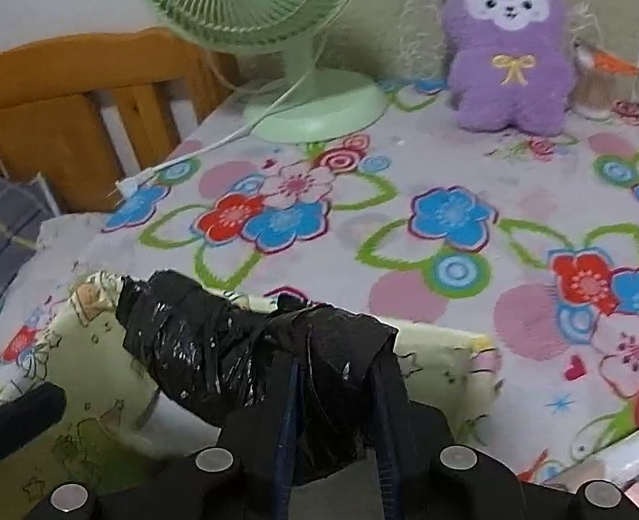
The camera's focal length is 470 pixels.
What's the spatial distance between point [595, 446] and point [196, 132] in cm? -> approx. 53.6 centimetres
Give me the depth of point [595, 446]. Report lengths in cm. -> approx. 21.9 centimetres
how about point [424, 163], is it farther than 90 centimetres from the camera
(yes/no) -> no
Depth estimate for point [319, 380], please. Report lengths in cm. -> approx. 12.0 centimetres
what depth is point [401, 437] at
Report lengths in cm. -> approx. 8.7 centimetres
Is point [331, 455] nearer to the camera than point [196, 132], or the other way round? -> point [331, 455]
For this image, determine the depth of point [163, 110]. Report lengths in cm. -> approx. 73.4 centimetres
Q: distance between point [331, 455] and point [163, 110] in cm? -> approx. 73.1 centimetres
